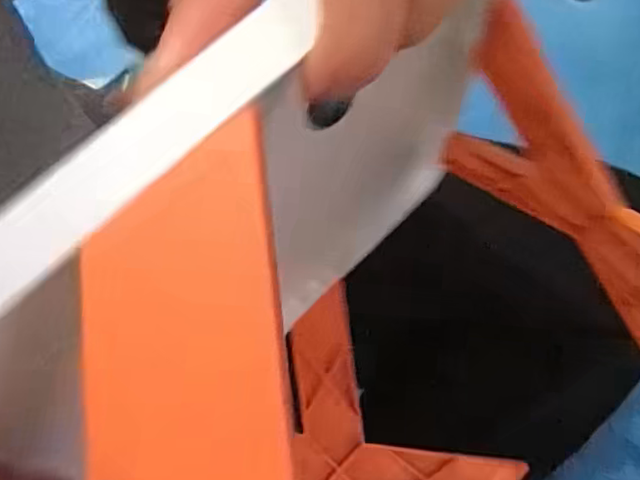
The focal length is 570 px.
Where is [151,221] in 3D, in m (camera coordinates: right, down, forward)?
(-0.028, -0.003, 0.100)

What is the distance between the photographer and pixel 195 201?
0.101 meters

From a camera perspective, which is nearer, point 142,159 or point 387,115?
point 142,159

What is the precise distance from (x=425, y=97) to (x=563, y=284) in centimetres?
16.0

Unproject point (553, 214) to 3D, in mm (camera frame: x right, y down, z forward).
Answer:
(101, -11, 234)

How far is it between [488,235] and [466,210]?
2.2 centimetres

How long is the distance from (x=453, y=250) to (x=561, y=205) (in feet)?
0.483

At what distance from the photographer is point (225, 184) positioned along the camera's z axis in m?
0.102

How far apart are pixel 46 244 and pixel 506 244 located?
30.5 cm

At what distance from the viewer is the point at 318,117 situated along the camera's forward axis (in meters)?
0.114

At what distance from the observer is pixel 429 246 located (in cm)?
37.0

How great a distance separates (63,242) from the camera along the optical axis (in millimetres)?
100

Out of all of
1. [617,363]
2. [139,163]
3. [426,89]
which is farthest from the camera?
[617,363]

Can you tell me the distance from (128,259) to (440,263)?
0.965 feet

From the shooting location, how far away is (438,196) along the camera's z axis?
36.1 cm

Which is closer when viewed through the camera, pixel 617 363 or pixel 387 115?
pixel 387 115

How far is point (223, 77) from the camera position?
10.4 centimetres

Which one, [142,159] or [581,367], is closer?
[142,159]

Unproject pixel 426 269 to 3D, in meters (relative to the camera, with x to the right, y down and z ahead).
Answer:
(0.071, 0.019, 0.372)

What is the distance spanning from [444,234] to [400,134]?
4.01 inches

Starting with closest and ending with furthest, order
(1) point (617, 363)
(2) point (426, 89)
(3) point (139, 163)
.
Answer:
(3) point (139, 163)
(2) point (426, 89)
(1) point (617, 363)

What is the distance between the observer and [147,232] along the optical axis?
0.100 metres

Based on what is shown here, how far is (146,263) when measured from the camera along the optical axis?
0.324 ft
